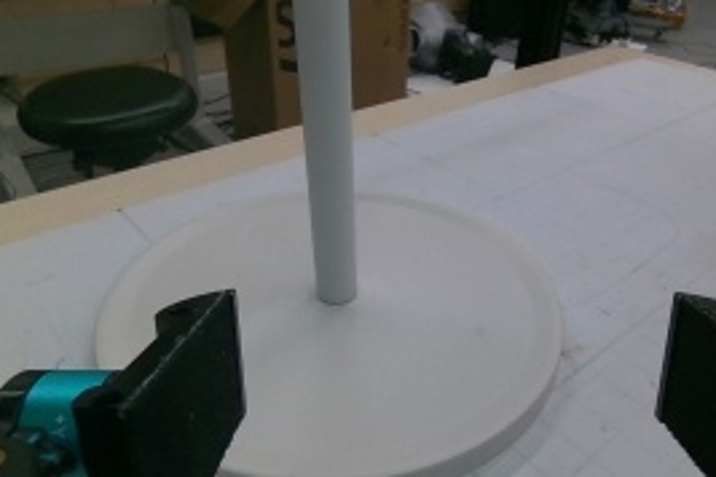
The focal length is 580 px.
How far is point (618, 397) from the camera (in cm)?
24.3
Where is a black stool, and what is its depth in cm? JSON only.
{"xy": [103, 113], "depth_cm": 99.4}
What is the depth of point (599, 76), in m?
0.629
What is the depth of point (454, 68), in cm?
232.4
